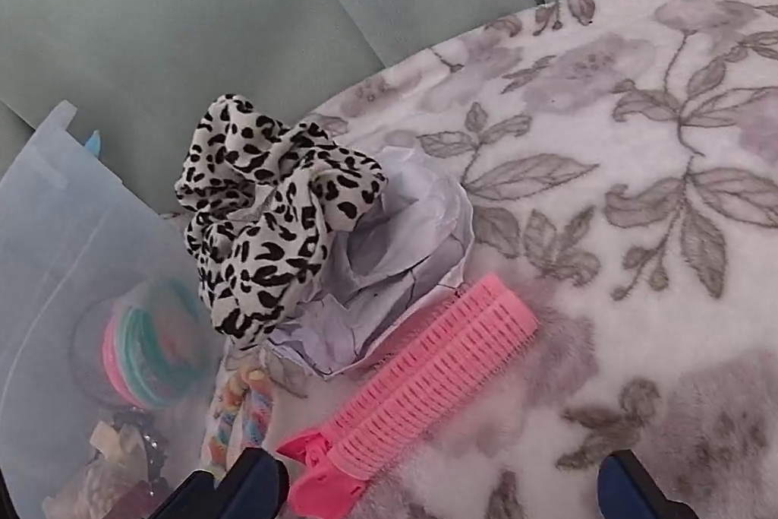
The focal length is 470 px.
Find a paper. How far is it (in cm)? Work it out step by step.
Pixel: (401, 259)
Endpoints: (325, 377), (445, 172)
Size in the image = √((445 − 325)² + (377 − 172)²) = 238 px
Real size ≈ 8.0 cm
Depth = focal length × real size ÷ size in the image = 470 × 8.0 ÷ 238 = 15.8 cm
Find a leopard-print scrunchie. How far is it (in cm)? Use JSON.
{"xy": [266, 191], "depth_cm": 13.9}
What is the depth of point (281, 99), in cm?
28.8
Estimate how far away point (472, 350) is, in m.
0.136
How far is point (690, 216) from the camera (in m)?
0.134
